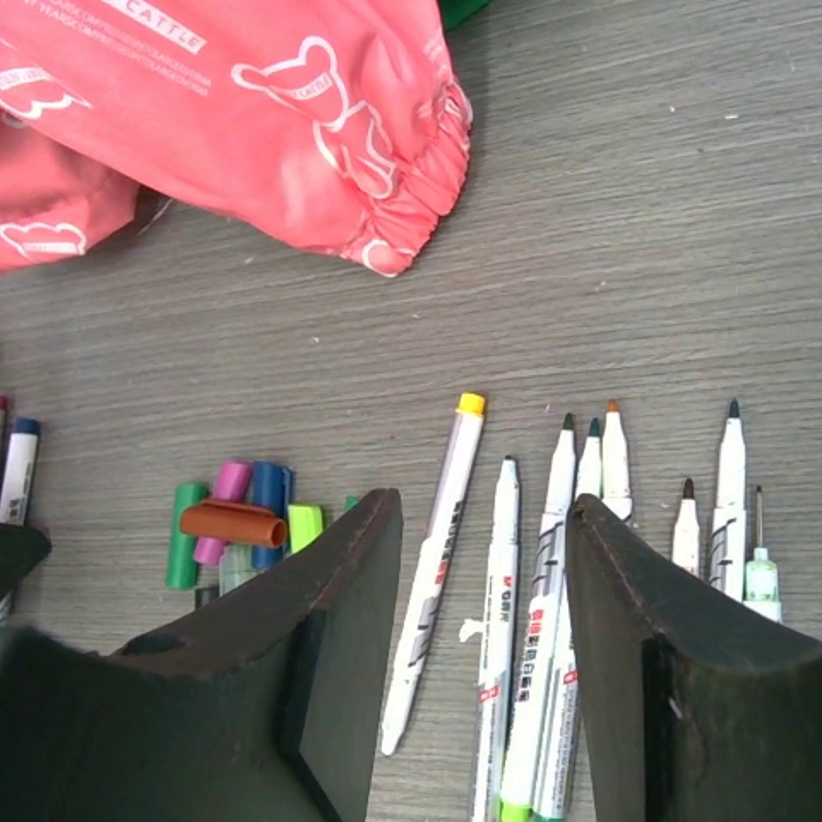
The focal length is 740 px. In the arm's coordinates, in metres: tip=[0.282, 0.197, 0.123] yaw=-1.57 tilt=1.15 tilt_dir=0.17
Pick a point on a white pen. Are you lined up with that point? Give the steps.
White pen: at (439, 543)
Spot straight below the gripper: (594, 548)
Error right in the image ≈ -0.053 m
Error up in the image ≈ 0.003 m
Image right, in the arm's axes = (cos(yaw), sin(yaw)) = (cos(-1.57), sin(-1.57)) = (0.001, -1.000)
Image up, in the arm's axes = (-sin(yaw), cos(yaw)) = (1.000, 0.001)
Move = error right × image right + error up × image up = -0.053 × (0.001, -1.000) + 0.003 × (1.000, 0.001) = (0.003, 0.053) m
New position = tip + move = (0.282, 0.197) + (0.003, 0.053) = (0.285, 0.250) m
Length of the move = √(0.003² + 0.053²) = 0.053 m
Lined up (within 0.02 m)? 0.053 ≥ 0.02, so no
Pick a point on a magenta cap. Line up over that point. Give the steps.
Magenta cap: at (232, 483)
Spot straight below the gripper: (594, 548)
Error right in the image ≈ -0.140 m
Error up in the image ≈ 0.028 m
Image right, in the arm's axes = (cos(yaw), sin(yaw)) = (cos(-1.57), sin(-1.57)) = (0.001, -1.000)
Image up, in the arm's axes = (-sin(yaw), cos(yaw)) = (1.000, 0.001)
Move = error right × image right + error up × image up = -0.140 × (0.001, -1.000) + 0.028 × (1.000, 0.001) = (0.028, 0.140) m
New position = tip + move = (0.282, 0.197) + (0.028, 0.140) = (0.310, 0.337) m
Length of the move = √(0.028² + 0.140²) = 0.143 m
Already lined up (within 0.02 m)? 0.143 ≥ 0.02, so no
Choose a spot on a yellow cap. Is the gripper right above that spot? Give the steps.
Yellow cap: at (473, 403)
Spot straight below the gripper: (594, 548)
Error right in the image ≈ -0.040 m
Error up in the image ≈ 0.052 m
Image right, in the arm's axes = (cos(yaw), sin(yaw)) = (cos(-1.57), sin(-1.57)) = (0.001, -1.000)
Image up, in the arm's axes = (-sin(yaw), cos(yaw)) = (1.000, 0.001)
Move = error right × image right + error up × image up = -0.040 × (0.001, -1.000) + 0.052 × (1.000, 0.001) = (0.052, 0.040) m
New position = tip + move = (0.282, 0.197) + (0.052, 0.040) = (0.334, 0.237) m
Length of the move = √(0.052² + 0.040²) = 0.066 m
Lined up (within 0.02 m)? 0.066 ≥ 0.02, so no
